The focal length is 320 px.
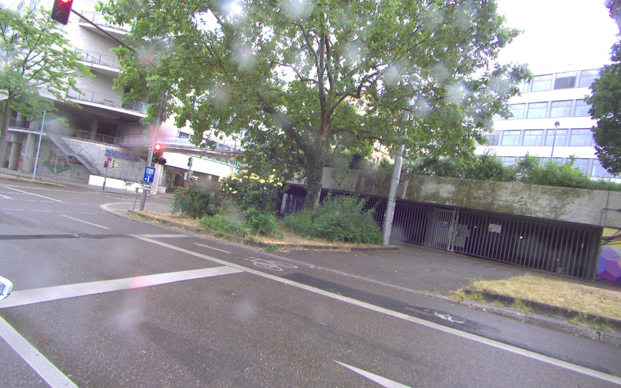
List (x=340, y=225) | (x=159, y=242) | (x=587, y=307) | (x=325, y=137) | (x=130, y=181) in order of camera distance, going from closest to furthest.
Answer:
1. (x=587, y=307)
2. (x=159, y=242)
3. (x=340, y=225)
4. (x=325, y=137)
5. (x=130, y=181)

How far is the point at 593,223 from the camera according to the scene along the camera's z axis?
13986mm

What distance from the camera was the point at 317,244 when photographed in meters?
11.5

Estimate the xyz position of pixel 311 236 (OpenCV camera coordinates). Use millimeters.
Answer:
(-18, 1308, 12834)

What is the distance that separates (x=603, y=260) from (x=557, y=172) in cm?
425

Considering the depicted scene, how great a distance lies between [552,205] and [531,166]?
2422 millimetres

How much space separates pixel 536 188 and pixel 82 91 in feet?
147

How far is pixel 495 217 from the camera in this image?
20309 mm

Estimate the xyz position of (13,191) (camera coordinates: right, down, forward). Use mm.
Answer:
(-16458, -582, 17592)

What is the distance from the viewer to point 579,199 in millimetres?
14508

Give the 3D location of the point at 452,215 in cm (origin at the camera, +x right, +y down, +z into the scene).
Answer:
(828, 75, 1879)

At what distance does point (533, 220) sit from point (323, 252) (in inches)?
519

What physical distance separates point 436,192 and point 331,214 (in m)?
7.72

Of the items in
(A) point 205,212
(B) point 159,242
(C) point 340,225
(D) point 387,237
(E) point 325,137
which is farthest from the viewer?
(E) point 325,137

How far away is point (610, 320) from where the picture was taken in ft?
18.2

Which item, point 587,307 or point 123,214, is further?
point 123,214

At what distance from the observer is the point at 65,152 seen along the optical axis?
3597 centimetres

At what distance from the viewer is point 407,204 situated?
79.4 feet

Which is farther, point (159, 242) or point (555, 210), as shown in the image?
point (555, 210)

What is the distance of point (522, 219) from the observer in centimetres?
1740

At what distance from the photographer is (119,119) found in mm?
40227

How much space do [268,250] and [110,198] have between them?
20466 mm
